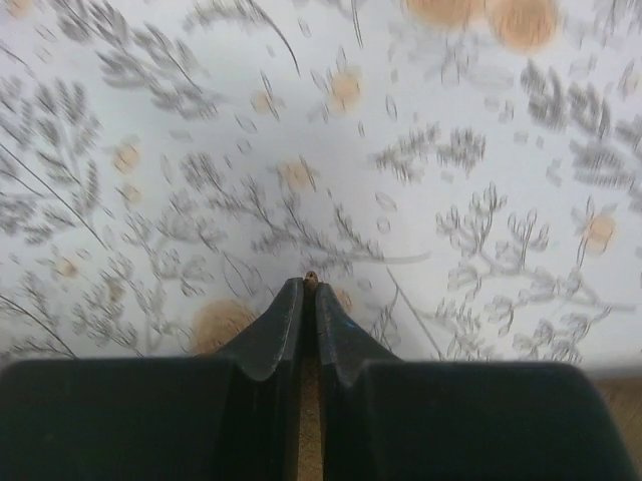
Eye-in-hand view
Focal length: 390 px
Identify whichever of point (57, 243) and point (415, 444) lies farther from the camera.
Answer:
Point (57, 243) is the farther one.
I'd like the distance from the camera to point (617, 395). (Unit: mm) A rough figure will do.
Answer:
Point (617, 395) sits about 184 millimeters away.
Compute the depth of point (242, 89) in camera coordinates. (Unit: mm) A rough figure will do.
Answer:
Close to 194 millimeters.
Find the distance between point (197, 224) and the camera. (Unit: mm) A rough figure will do.
Answer:
That's 200 millimeters.
How far is point (350, 284) from where the picture was taken? (Unit: mm) A rough figure will do.
Answer:
About 195 millimeters from the camera.
Point (586, 305) and point (415, 444): distance? (Unit: mm) A rough figure will do.
Answer:
Best guess: 200 millimeters.
For this image, determine the depth of point (586, 305). (Unit: mm) A rough figure will do.
Answer:
The camera is 186 millimeters from point (586, 305).
